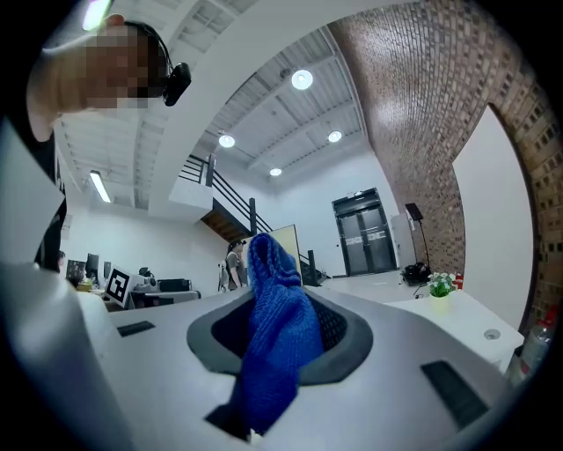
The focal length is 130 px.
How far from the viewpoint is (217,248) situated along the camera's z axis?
14.548ft

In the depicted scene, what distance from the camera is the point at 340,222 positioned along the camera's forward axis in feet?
17.818

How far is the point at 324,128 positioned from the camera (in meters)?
4.975

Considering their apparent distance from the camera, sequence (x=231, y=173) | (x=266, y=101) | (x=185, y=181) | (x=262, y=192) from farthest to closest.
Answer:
(x=262, y=192), (x=231, y=173), (x=266, y=101), (x=185, y=181)

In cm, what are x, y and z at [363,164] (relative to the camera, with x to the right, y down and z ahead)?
(356.5, -252.6, 498.5)

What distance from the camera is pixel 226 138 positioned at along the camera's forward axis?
3.970 meters

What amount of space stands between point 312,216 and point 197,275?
5.203 m

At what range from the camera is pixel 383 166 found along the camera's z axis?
407.3 cm

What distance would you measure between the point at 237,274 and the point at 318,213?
4.864m

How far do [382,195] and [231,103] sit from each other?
6.492 meters

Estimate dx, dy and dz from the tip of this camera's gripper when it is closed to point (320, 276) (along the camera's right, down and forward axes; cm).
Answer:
(160.2, 215.6, 501.6)

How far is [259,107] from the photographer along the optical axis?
3.632 metres

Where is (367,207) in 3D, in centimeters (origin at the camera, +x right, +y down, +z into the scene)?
(345.0, -60.1, 481.5)

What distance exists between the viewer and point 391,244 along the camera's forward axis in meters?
4.078

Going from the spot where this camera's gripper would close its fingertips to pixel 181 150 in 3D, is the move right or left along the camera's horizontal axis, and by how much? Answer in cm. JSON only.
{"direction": "left", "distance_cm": 126.5}

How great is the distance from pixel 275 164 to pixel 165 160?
6.264 meters

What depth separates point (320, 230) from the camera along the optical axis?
583.1 centimetres

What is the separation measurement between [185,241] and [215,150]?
13.432 ft

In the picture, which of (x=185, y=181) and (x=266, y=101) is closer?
(x=185, y=181)

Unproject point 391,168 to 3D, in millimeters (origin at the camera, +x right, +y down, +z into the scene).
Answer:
(3454, -1683, 3301)

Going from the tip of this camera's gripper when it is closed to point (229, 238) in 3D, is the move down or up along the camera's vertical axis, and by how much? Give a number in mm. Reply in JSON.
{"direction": "down", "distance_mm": 537}

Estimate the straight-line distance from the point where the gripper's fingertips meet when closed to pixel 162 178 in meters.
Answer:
2.640

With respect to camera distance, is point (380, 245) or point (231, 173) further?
point (231, 173)

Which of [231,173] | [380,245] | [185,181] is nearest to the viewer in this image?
[185,181]

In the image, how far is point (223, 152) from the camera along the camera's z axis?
557.4 cm

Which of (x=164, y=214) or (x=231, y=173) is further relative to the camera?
(x=231, y=173)

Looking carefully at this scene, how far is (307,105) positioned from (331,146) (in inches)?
99.40
